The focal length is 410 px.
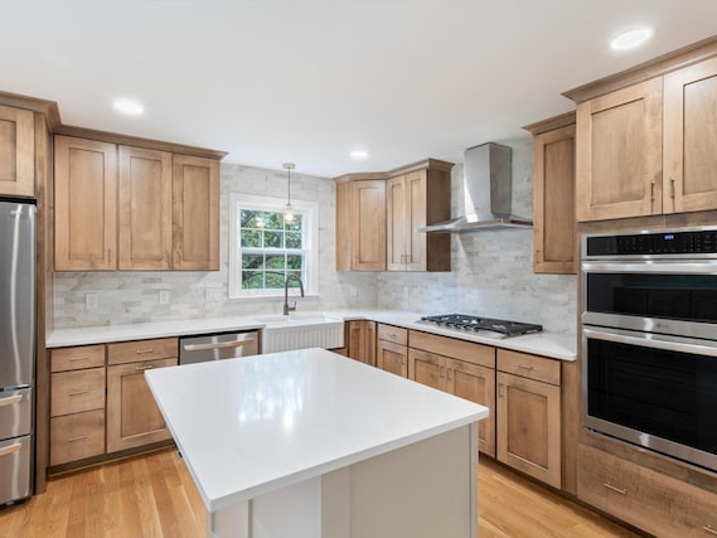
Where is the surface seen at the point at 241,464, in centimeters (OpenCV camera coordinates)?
(-30, 50, 104)

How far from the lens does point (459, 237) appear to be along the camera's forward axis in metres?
3.98

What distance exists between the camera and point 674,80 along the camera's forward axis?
6.29 ft

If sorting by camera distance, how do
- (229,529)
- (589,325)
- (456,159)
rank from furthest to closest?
(456,159) > (589,325) > (229,529)

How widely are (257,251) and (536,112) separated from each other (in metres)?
2.88

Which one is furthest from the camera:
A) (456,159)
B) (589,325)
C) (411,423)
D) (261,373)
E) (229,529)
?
(456,159)

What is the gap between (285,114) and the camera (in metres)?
2.73

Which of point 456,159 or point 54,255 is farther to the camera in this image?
point 456,159

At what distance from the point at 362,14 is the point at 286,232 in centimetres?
301

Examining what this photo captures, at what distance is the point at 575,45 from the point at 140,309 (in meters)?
3.70

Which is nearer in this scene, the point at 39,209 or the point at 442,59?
the point at 442,59

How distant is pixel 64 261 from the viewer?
3.08m

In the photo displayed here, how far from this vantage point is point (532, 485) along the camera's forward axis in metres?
2.68

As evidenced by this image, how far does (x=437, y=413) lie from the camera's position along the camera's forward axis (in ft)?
4.55

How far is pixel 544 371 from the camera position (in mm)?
2513

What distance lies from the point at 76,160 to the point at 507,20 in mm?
3109

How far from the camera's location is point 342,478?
1.11 meters

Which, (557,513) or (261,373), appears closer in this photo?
(261,373)

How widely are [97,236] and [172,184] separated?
0.70 metres

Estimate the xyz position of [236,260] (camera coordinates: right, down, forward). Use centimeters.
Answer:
(-123, -9, 412)

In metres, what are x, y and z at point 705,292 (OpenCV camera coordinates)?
(1.59, 0.11, 1.84)

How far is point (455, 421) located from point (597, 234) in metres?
1.51

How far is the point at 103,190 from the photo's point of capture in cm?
322
